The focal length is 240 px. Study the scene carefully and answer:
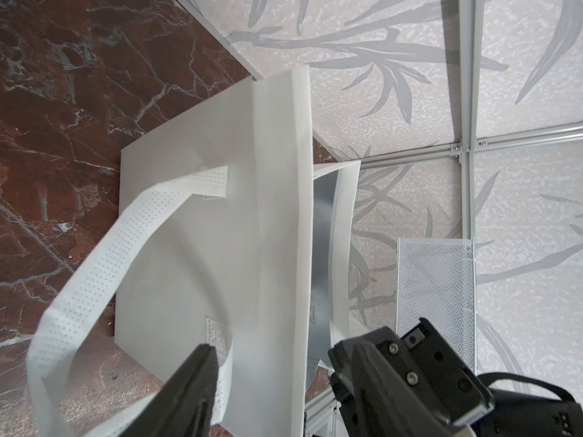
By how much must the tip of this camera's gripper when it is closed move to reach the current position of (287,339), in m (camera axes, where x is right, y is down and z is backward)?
(0.000, 0.018, -0.053)

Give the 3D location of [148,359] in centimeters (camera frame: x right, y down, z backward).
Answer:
(-15.3, 14.0, -25.6)

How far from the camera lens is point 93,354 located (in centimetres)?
29.0

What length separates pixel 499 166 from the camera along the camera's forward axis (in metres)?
0.72

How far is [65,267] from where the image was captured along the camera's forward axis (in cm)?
27.0

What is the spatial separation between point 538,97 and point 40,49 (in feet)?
2.96

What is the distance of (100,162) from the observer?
299 millimetres

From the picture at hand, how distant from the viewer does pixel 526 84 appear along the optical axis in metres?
0.54

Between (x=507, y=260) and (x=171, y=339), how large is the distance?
2.709ft

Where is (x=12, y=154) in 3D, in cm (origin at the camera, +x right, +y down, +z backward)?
(-28.3, -6.1, -23.7)

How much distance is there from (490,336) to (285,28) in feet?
2.81

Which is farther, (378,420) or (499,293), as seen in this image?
(499,293)

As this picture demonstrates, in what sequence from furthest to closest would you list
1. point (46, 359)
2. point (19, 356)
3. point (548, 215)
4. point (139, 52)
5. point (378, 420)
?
1. point (548, 215)
2. point (139, 52)
3. point (19, 356)
4. point (46, 359)
5. point (378, 420)

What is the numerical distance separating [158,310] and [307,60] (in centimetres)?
53.1

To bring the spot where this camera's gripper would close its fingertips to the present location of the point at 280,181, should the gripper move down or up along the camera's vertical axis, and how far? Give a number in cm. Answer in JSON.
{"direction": "up", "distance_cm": 7.1}

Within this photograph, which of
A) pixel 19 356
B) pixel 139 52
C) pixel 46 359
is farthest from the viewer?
pixel 139 52

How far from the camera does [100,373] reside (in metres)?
0.29

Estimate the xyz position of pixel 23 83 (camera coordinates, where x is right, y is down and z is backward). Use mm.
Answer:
(-280, -132, -244)

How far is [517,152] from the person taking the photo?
0.71 meters

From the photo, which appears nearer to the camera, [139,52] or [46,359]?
[46,359]

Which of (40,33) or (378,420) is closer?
(378,420)

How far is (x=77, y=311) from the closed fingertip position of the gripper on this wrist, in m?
0.11

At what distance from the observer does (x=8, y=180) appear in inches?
9.26

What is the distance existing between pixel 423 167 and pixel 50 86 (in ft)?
3.00

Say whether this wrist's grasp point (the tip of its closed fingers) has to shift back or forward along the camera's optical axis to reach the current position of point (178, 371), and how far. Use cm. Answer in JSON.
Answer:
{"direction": "back", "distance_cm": 1.8}

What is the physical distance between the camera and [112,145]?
1.016ft

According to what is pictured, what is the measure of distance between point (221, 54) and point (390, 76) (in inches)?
14.57
